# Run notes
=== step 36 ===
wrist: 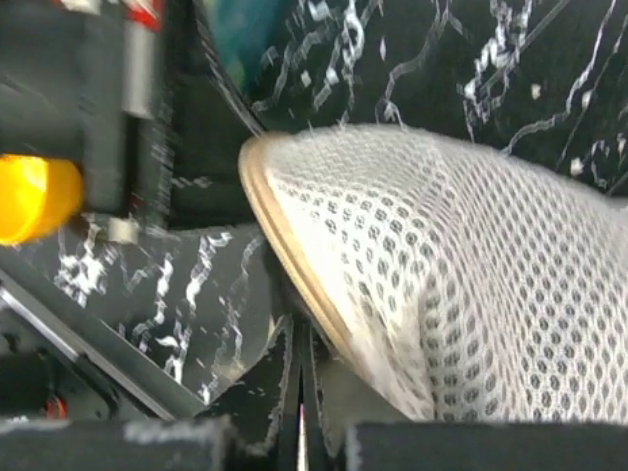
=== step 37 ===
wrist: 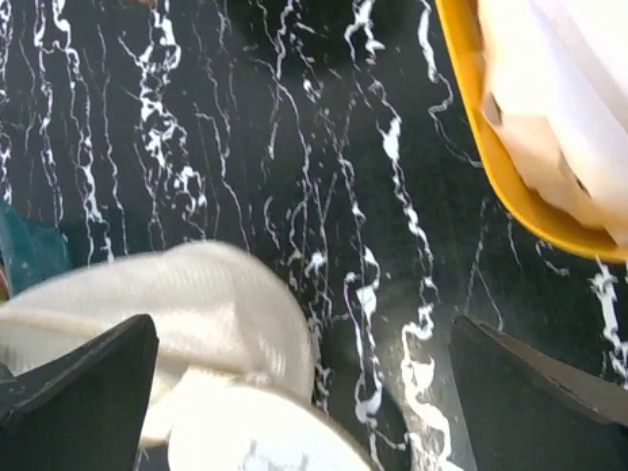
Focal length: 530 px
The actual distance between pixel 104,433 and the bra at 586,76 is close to 21 cm.
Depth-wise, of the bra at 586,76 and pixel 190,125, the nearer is the bra at 586,76.
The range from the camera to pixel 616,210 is 21 cm.
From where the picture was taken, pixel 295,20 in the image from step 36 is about 39 cm away.
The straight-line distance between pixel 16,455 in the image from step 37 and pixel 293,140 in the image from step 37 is 35 cm.
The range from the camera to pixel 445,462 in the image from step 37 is 33 cm.
